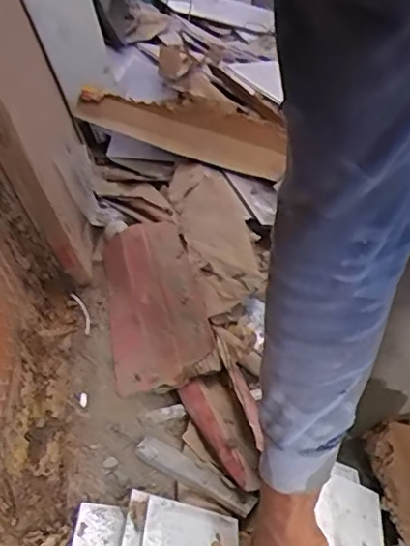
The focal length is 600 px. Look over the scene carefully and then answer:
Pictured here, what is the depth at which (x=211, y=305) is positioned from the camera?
100.4 centimetres

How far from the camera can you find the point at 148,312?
1035mm

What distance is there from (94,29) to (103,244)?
28.78 inches

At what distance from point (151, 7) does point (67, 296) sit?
1709 mm

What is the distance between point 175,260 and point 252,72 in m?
1.001

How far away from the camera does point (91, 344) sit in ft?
3.321

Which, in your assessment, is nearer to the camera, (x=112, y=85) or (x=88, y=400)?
(x=88, y=400)

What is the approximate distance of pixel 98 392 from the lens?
0.903 m

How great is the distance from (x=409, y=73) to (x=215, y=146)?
1179 millimetres

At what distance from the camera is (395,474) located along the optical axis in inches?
29.60

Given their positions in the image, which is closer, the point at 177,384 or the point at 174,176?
the point at 177,384

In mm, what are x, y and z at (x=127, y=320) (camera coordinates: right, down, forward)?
(-136, 84, 1039)

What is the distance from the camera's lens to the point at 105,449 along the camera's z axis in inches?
31.34

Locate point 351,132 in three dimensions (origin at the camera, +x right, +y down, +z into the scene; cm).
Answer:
(7.4, -7.0, 31.5)

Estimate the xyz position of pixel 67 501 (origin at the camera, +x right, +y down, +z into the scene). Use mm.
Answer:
(-173, 285, 715)

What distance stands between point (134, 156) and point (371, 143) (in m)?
1.257

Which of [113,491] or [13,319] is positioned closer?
[113,491]

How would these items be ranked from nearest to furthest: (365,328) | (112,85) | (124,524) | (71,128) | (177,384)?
(365,328)
(124,524)
(177,384)
(71,128)
(112,85)

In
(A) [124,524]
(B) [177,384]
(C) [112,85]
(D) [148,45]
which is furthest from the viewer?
(D) [148,45]

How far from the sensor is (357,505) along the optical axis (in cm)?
67.7

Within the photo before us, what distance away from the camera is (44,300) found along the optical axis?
1090mm

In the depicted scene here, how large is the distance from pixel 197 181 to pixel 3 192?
0.468m

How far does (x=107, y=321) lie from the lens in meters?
1.055
